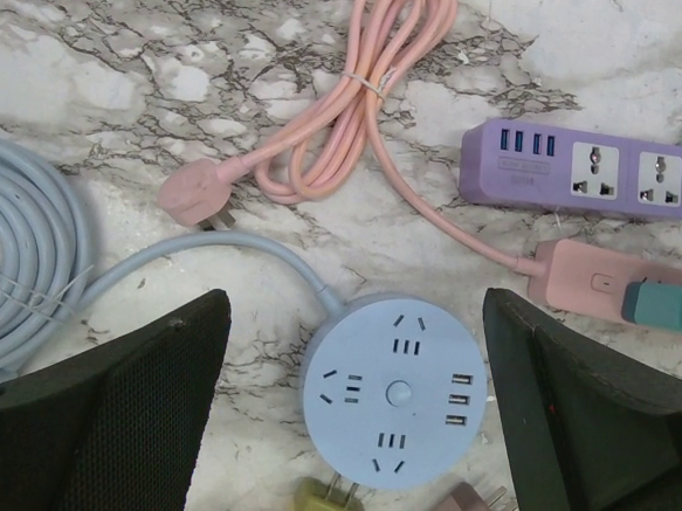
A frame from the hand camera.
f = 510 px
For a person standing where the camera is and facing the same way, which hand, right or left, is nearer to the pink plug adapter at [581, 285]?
right
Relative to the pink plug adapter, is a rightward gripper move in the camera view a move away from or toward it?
toward
